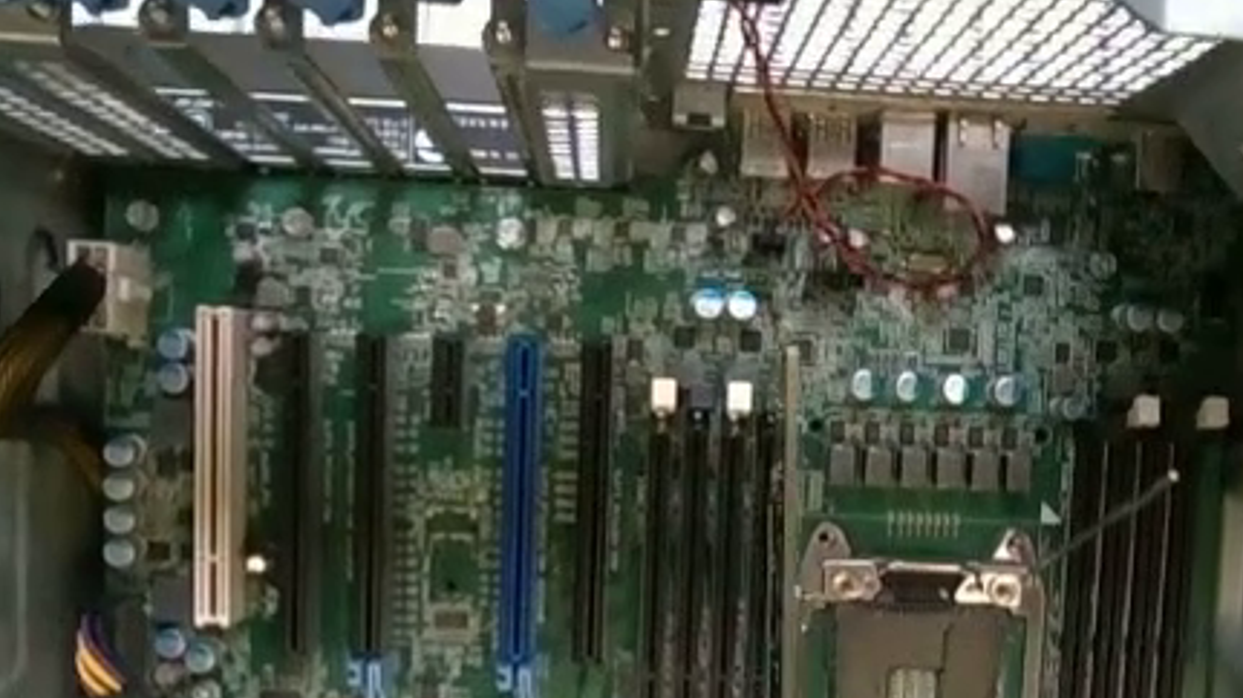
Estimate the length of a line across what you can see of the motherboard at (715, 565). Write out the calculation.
True size ≈ 27.1 cm
Edge pixels: (109, 588), (1054, 553)
Apparent size = √((1054 - 109)² + (588 - 553)²) = 946 px
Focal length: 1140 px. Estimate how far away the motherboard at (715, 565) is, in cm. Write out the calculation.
Distance from the camera = focal length × true size / apparent size = 1140 × 27.1 / 946 = 32.7 cm
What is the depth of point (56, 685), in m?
0.307
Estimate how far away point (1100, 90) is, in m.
0.272
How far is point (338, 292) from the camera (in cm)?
31.5
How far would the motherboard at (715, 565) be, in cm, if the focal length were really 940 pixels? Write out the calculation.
Distance from the camera = focal length × true size / apparent size = 940 × 27.1 / 946 = 26.9 cm
